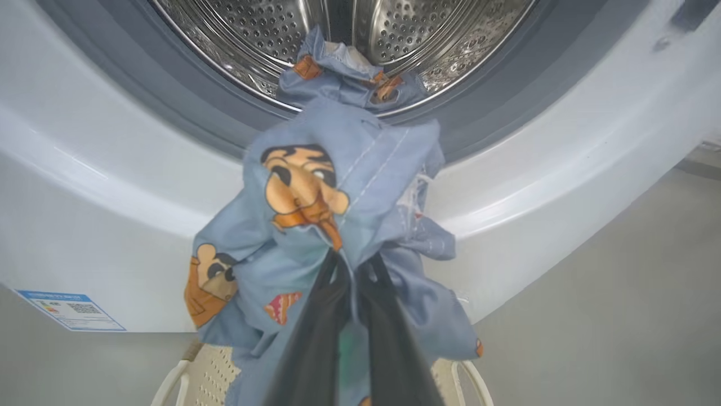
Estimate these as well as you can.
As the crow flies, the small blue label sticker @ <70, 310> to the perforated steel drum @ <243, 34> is forty-four centimetres.
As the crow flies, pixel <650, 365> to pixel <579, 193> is fifty-six centimetres.
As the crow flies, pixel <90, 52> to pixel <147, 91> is three centimetres.
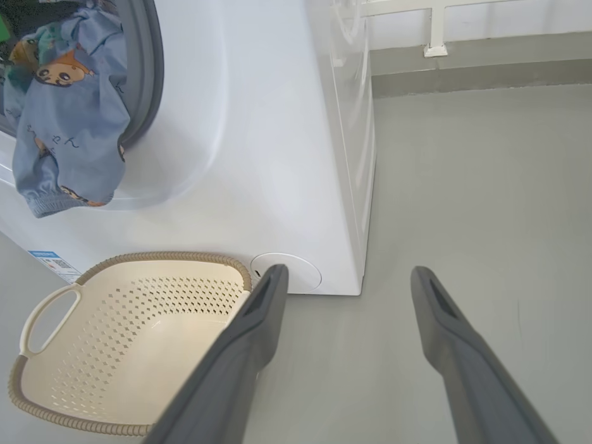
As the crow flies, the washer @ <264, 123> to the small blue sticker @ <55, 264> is fifty-four centimetres.
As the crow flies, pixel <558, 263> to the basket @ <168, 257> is sixty-one centimetres.
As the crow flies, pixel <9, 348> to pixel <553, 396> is ninety-two centimetres.
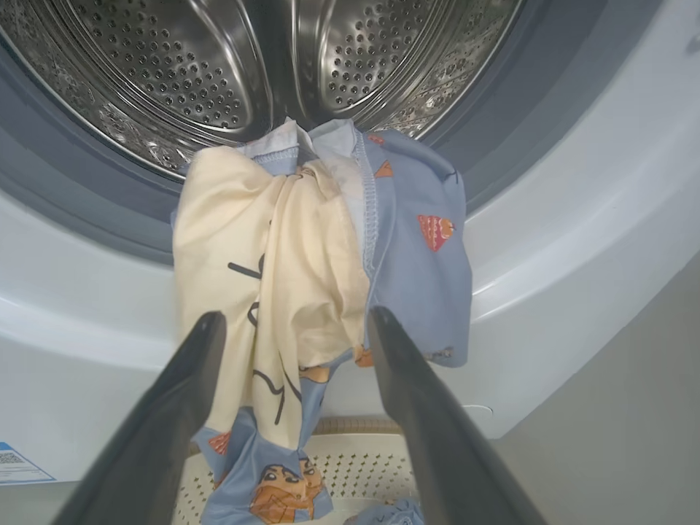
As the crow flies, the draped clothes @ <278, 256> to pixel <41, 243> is twelve centimetres.
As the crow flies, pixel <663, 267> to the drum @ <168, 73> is fifty-three centimetres.
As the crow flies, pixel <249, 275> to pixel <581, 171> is twenty centimetres.
